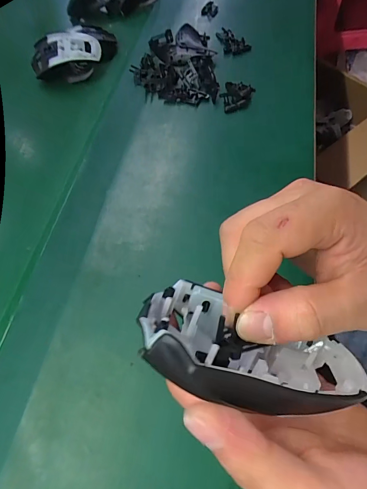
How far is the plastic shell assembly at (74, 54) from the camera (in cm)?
51.6
